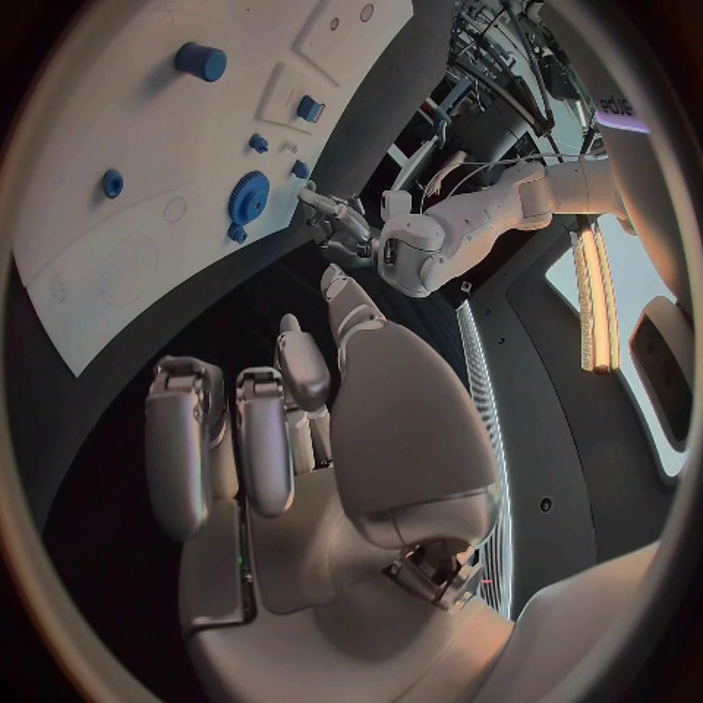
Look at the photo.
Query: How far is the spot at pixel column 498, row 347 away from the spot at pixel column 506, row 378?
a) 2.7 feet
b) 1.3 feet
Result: b
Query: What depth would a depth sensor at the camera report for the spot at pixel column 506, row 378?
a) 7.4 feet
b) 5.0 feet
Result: b
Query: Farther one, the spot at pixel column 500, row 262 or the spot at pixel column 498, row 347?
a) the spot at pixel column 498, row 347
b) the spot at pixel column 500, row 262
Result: b
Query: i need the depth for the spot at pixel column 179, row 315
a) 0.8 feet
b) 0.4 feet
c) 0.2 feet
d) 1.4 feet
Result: a
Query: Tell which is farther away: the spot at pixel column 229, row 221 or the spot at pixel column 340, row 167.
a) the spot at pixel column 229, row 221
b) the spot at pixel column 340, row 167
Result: b
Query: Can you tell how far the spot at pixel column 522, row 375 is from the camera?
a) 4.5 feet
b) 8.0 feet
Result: a
